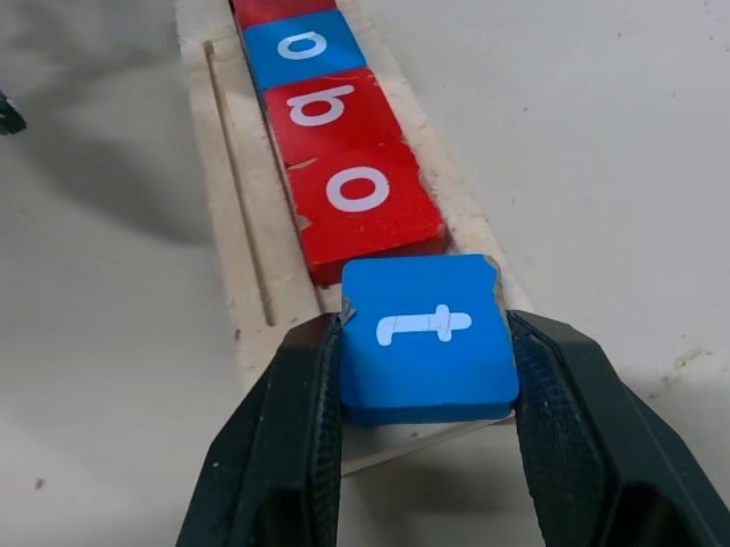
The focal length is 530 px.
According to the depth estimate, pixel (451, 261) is 9.9 cm from the camera.
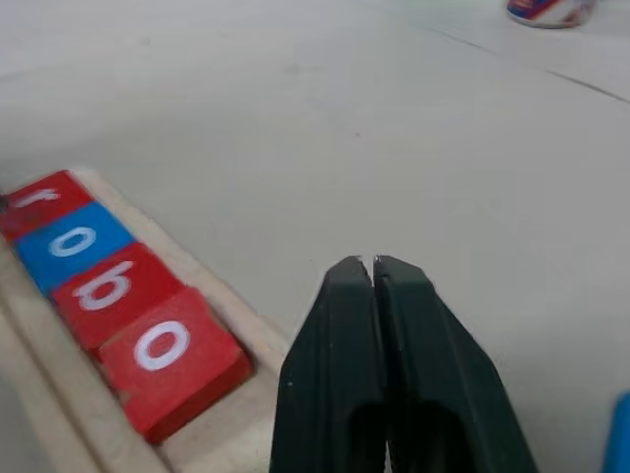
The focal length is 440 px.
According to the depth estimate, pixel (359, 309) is 7.2 cm from the camera.
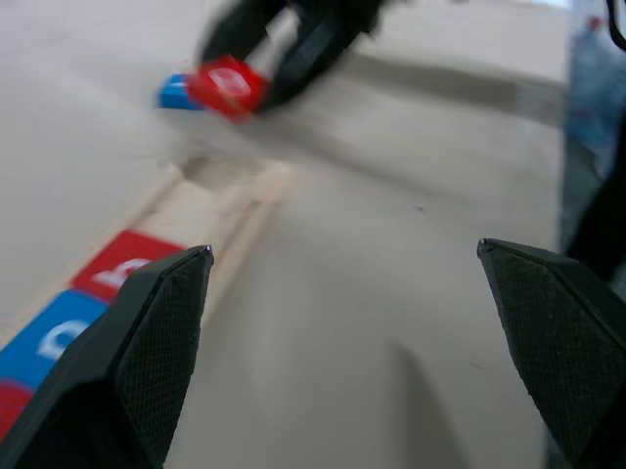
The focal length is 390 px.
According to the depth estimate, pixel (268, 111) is 17.3 cm from the camera.
